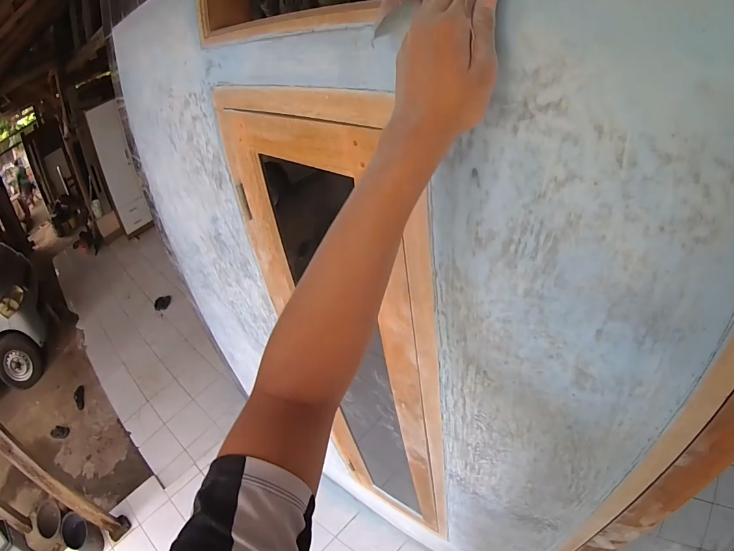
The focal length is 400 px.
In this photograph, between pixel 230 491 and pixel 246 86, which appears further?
pixel 246 86

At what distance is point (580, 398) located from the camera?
42.1 cm

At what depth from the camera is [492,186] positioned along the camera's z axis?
0.354m

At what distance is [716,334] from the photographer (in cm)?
25.7

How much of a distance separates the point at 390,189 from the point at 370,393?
2.219 ft

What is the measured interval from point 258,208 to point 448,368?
0.451 m

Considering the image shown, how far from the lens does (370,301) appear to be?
31.9 cm

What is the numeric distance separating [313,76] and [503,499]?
0.871 metres

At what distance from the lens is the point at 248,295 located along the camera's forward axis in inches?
42.68

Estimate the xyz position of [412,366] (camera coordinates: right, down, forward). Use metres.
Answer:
(0.074, 0.153, 0.659)

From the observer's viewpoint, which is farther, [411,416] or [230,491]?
[411,416]

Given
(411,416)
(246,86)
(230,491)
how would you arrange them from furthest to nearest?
1. (411,416)
2. (246,86)
3. (230,491)

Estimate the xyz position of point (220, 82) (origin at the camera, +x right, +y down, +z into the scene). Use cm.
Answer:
(-26.8, -32.6, 60.8)

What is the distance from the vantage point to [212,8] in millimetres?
544

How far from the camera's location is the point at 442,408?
675 millimetres

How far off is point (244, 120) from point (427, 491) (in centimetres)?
106.3

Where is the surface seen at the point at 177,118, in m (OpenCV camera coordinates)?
(-0.468, -0.356, 0.826)

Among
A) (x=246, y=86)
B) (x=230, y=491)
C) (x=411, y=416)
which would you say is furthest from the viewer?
(x=411, y=416)

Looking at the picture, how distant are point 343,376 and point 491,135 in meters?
0.248

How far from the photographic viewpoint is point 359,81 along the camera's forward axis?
399 mm

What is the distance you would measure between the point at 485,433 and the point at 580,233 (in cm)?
43.5

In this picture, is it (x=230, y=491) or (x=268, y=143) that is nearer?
(x=230, y=491)

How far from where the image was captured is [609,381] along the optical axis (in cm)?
37.6
